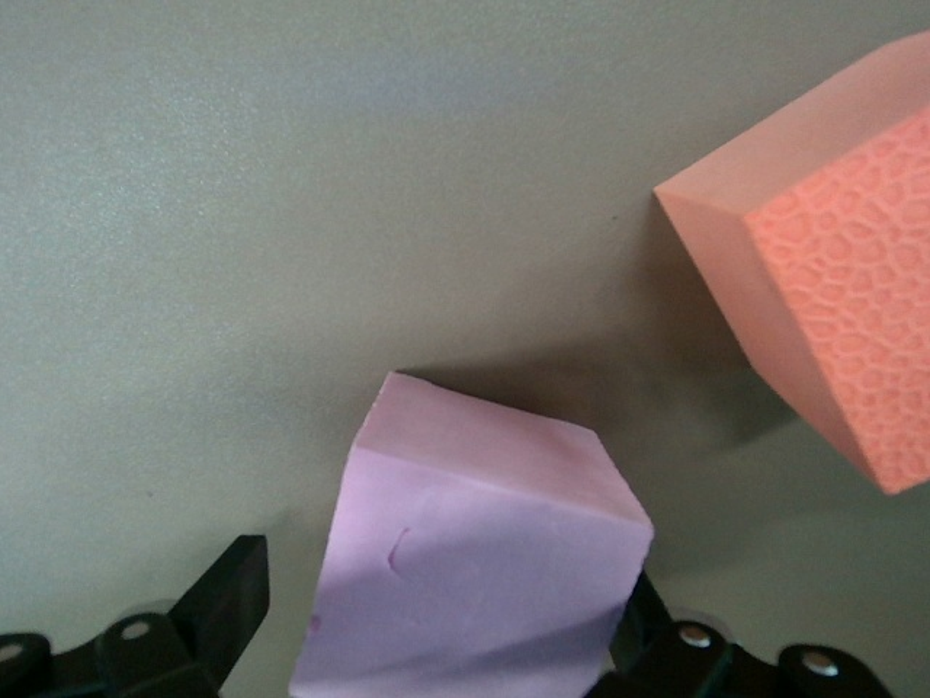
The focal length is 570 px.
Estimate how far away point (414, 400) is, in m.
0.145
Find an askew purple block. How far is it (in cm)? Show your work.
Position in the image: (488, 546)
Endpoints: (331, 531), (622, 605)
Size in the image = √((622 - 331)² + (605 - 531)²) = 300 px
True size ≈ 6.2 cm
Depth = focal length · true size / size in the image = 570 · 6.2 / 300 = 11.8 cm
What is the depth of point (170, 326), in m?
0.164
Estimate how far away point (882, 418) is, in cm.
9.5
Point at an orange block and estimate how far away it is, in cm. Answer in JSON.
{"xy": [802, 218], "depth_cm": 8.6}
